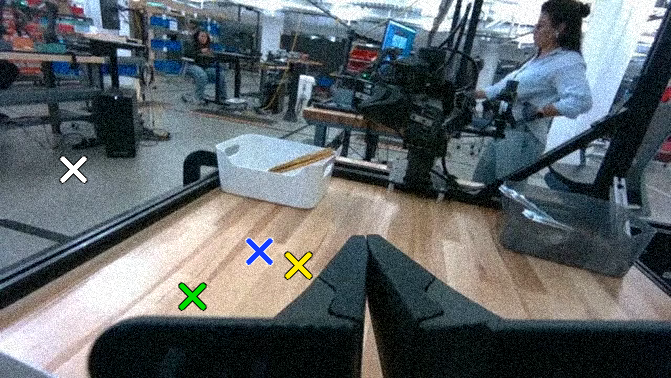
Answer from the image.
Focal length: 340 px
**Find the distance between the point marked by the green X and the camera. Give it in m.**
0.350

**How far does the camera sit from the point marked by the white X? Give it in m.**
2.834

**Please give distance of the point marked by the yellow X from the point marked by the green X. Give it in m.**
0.130

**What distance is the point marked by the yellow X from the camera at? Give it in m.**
0.431

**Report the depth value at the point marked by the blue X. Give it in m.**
0.447

